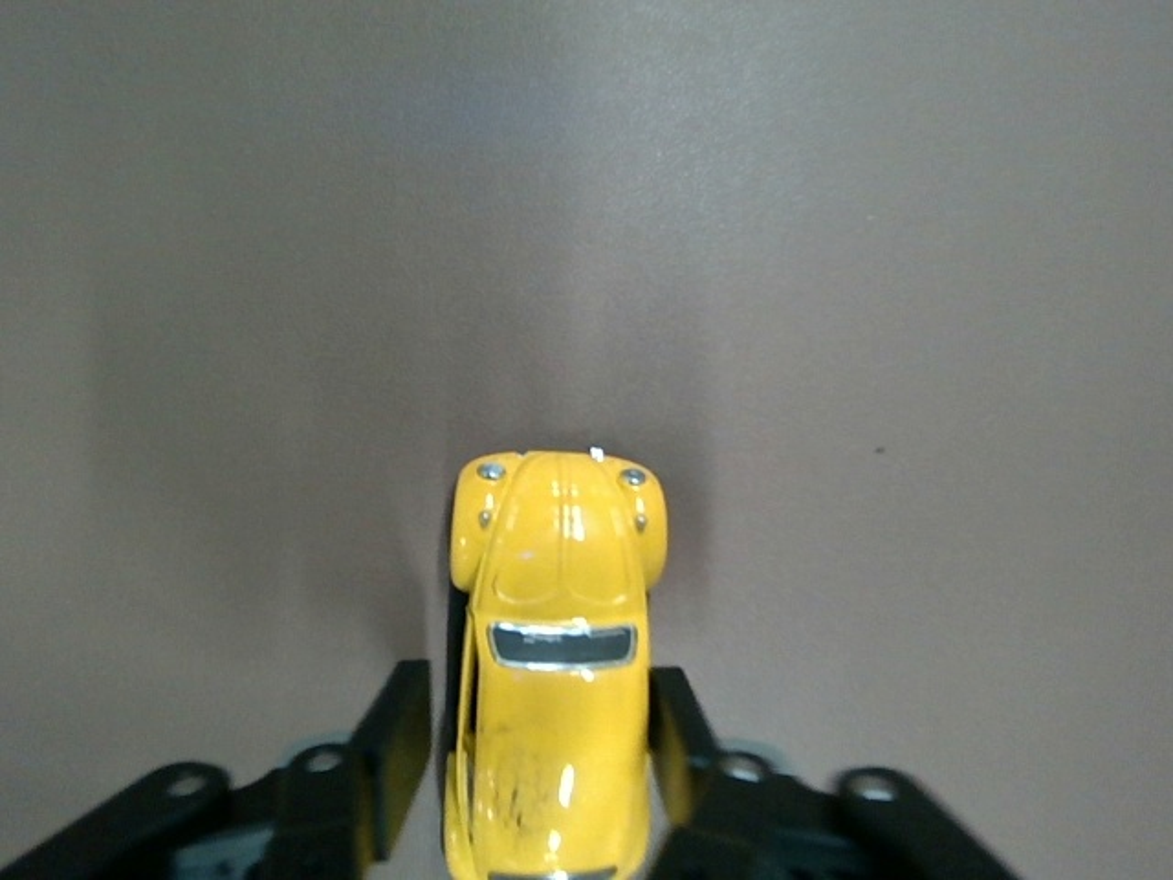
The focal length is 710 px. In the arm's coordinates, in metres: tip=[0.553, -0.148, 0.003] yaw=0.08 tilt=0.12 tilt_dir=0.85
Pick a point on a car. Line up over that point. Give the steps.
Car: pixel (554, 642)
Where the gripper would land: (544, 701)
Offset right in the picture: about 0.001 m
Offset up in the picture: about 0.023 m
Picture right, in the arm's axes = (cos(yaw), sin(yaw)) = (cos(0.08), sin(0.08)) = (0.997, 0.080)
Picture up, in the arm's axes = (-sin(yaw), cos(yaw)) = (-0.080, 0.997)
Move = offset right * picture right + offset up * picture up = 0.001 * (0.997, 0.080) + 0.023 * (-0.080, 0.997) = (-0.001, 0.023) m
New position = tip + move = (0.553, -0.148) + (-0.001, 0.023) = (0.552, -0.125) m
Length of the move = sqrt((-0.001)^2 + 0.023^2) = 0.023 m
Lined up before the move (within 0.02 m)? 0.023 >= 0.02, so no
